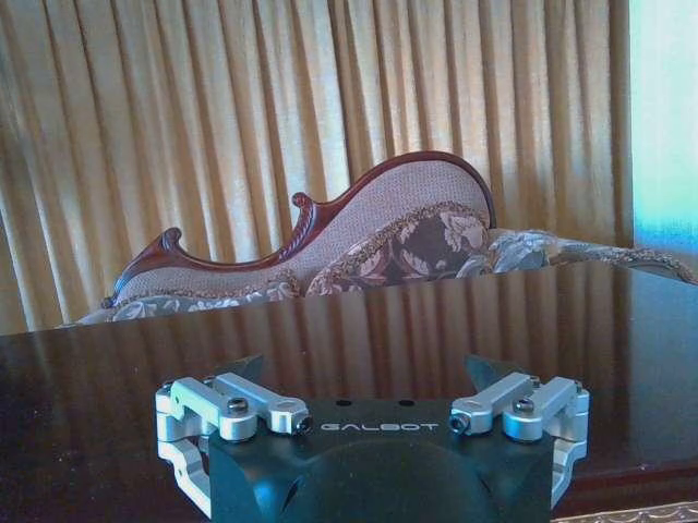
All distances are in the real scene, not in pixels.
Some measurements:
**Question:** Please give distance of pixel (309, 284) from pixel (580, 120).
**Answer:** 71.2 inches

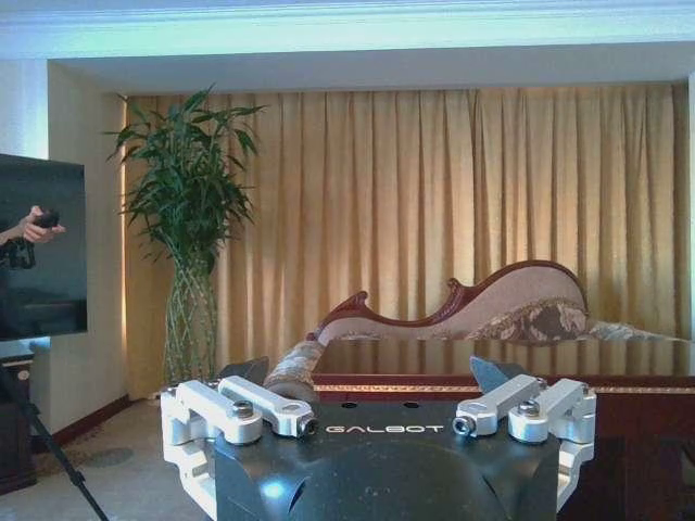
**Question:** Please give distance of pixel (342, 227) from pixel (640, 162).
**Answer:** 88.0 inches

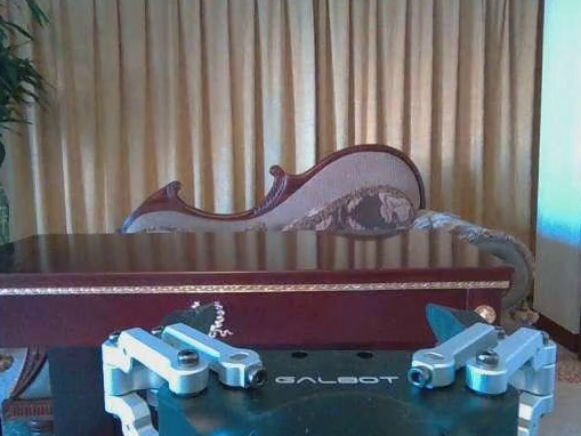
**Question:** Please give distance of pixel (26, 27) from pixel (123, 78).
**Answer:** 26.7 inches

